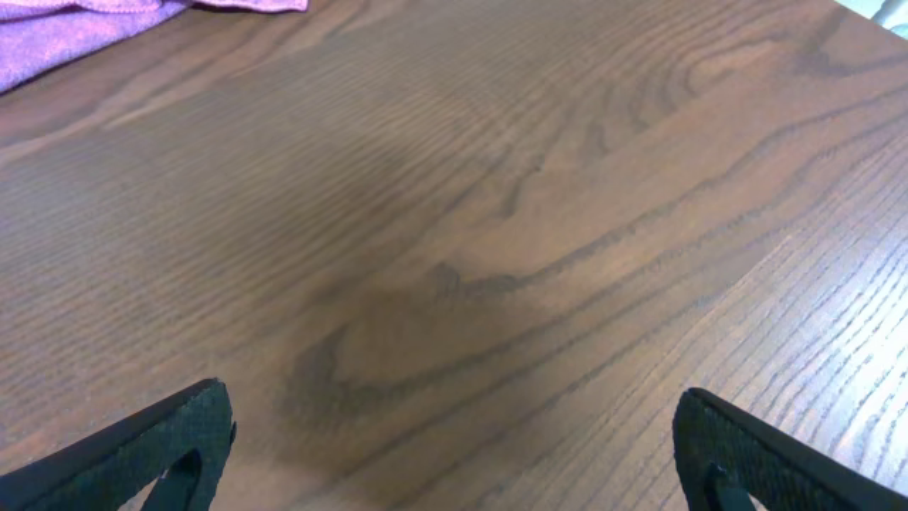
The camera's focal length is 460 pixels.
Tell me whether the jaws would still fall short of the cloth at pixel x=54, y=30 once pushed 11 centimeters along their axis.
yes
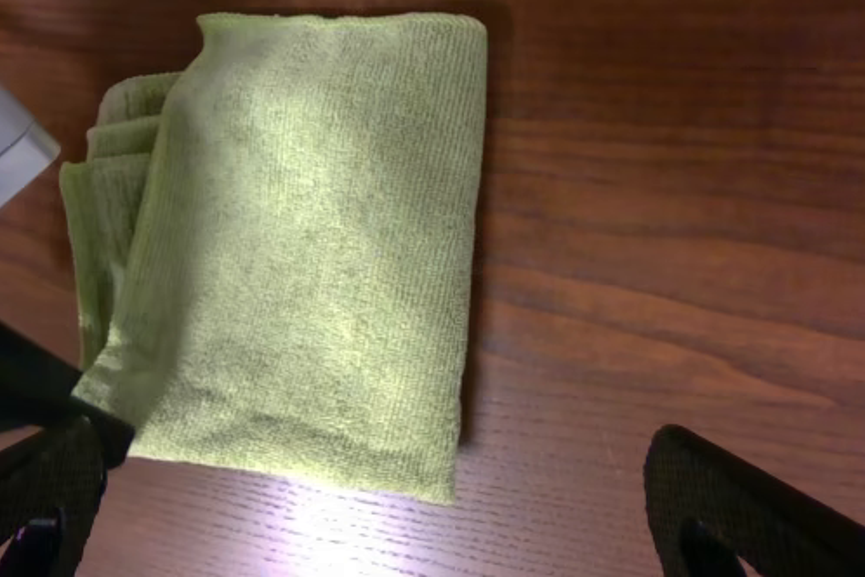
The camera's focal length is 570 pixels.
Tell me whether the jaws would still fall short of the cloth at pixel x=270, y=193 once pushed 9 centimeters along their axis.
yes
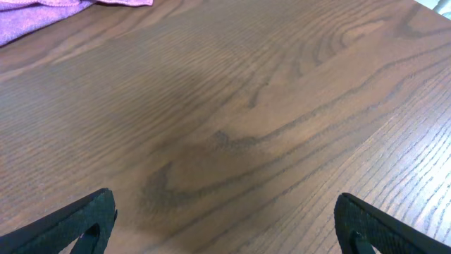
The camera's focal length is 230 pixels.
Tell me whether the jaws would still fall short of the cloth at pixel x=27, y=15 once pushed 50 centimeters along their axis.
no
